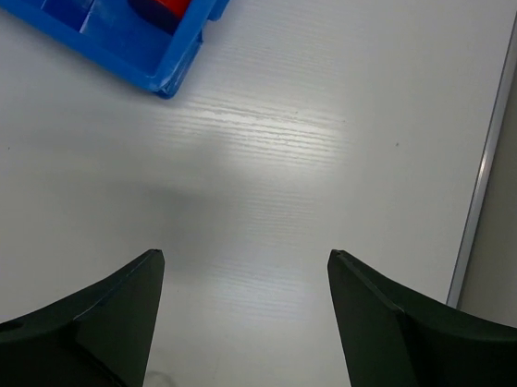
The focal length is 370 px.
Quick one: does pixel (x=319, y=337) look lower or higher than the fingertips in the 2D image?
Pixel (x=319, y=337) is lower in the 2D image.
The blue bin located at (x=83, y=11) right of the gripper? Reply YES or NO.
NO
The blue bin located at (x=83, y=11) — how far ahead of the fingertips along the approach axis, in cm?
20 centimetres or so.
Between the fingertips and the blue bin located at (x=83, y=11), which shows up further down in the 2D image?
The fingertips are further down in the 2D image.
